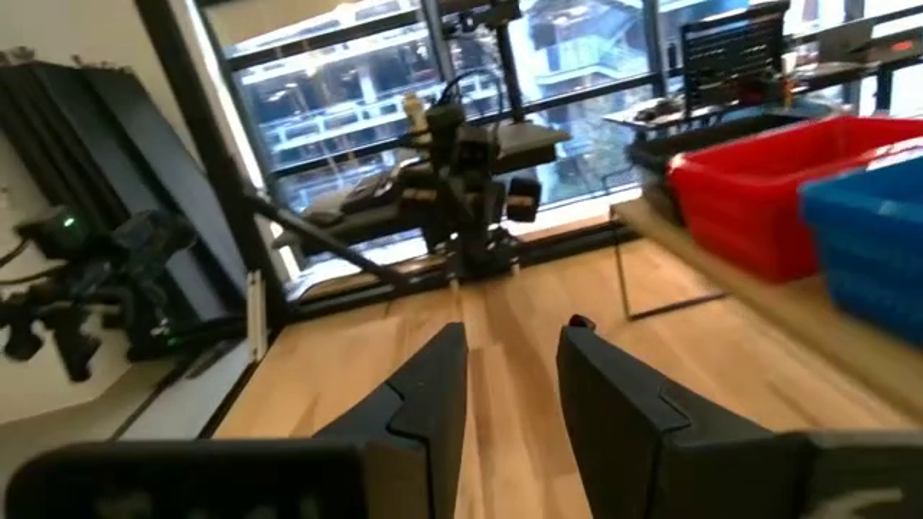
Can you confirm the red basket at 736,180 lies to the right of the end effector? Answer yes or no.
Yes.
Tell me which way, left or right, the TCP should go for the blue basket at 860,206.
Going by the photo, right.
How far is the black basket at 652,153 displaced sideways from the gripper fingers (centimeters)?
Approximately 17.2 centimeters right.
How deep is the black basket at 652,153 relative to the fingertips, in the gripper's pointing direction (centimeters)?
About 38.2 centimeters.
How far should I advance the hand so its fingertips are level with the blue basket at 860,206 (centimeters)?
About 11.4 centimeters.
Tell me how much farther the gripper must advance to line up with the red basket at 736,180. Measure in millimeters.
Roughly 194 millimeters ahead of the tips.
